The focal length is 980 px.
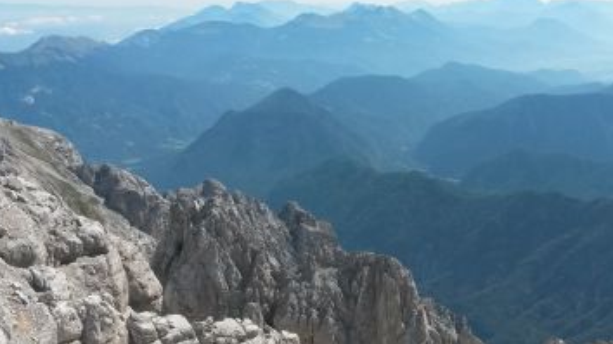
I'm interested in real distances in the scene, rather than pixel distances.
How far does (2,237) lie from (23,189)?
5.32 metres

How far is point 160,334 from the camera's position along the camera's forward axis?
112 feet

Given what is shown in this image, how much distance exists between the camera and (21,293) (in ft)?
105

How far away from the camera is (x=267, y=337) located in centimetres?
3667

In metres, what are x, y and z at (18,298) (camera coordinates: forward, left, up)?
(31.65, 9.14, -4.02)

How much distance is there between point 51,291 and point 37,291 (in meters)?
0.46

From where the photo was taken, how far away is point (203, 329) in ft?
117

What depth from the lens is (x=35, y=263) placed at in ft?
114

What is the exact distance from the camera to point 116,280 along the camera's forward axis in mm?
37455

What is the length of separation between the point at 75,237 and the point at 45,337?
7320mm

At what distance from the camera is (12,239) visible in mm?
35092

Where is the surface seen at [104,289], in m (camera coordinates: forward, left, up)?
(36.50, 7.41, -4.35)

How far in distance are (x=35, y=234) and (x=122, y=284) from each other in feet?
12.5

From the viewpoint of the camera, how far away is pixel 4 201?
37594mm

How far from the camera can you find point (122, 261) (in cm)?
3973

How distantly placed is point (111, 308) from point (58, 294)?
181cm

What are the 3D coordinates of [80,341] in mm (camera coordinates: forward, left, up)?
(31610, 7190, -5418)

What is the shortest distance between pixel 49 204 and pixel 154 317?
7.88 m
